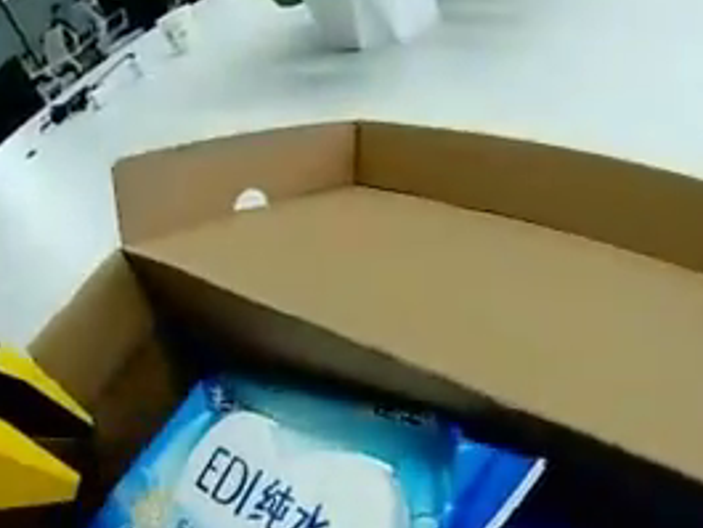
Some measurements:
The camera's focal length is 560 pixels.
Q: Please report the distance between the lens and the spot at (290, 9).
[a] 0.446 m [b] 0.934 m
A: b
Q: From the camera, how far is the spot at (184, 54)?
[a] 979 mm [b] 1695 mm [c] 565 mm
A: a
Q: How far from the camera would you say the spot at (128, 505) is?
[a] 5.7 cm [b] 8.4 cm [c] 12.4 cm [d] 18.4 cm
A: d
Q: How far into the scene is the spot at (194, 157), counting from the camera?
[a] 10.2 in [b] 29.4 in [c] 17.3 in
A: a
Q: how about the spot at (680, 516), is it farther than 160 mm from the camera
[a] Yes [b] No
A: b
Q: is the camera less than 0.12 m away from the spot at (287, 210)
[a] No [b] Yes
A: a
